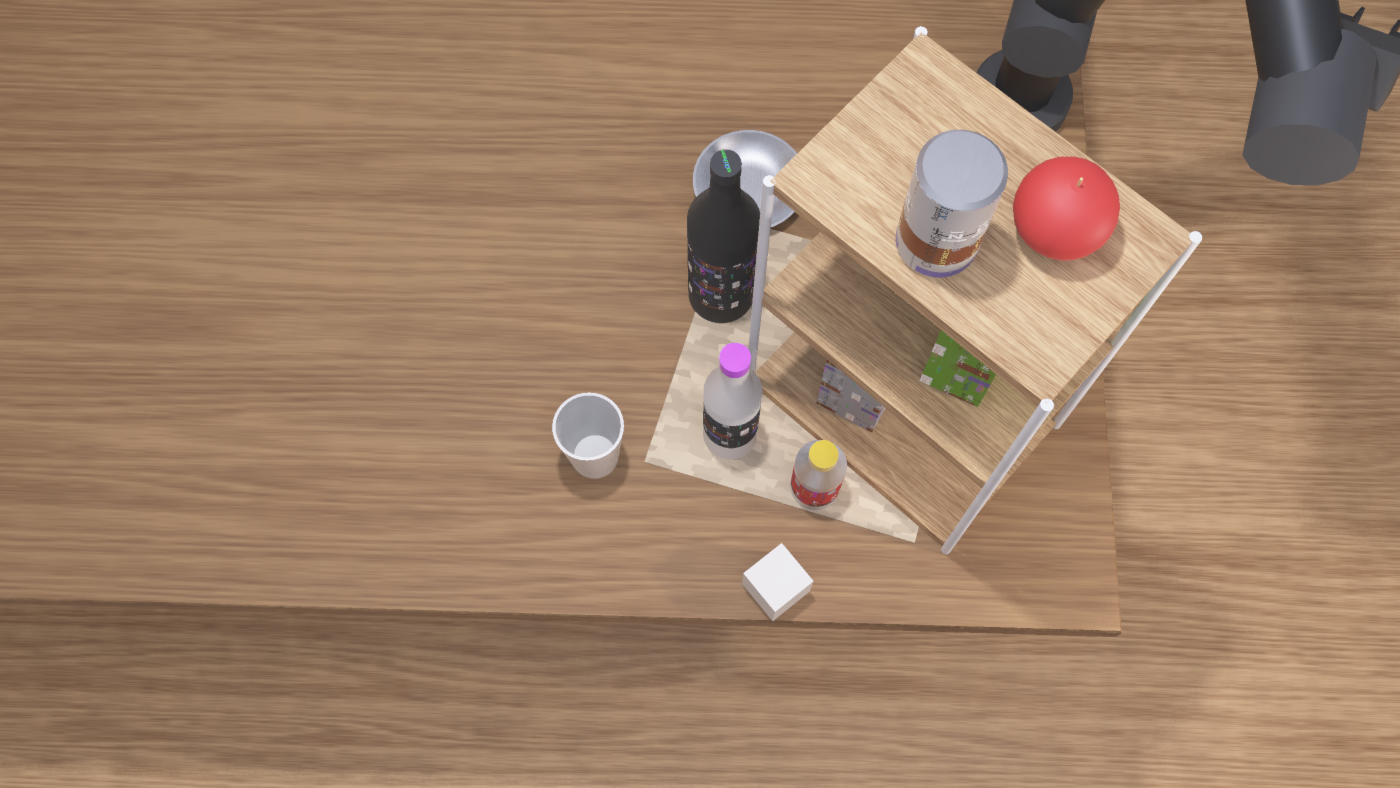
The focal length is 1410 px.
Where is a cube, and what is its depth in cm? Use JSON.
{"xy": [777, 582], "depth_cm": 145.2}
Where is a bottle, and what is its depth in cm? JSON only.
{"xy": [732, 404], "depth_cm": 140.2}
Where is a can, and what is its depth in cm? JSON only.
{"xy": [950, 202], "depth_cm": 99.8}
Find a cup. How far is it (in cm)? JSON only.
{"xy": [589, 433], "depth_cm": 155.0}
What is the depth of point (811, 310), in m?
1.346
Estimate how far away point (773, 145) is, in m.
1.663
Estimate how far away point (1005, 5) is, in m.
1.753
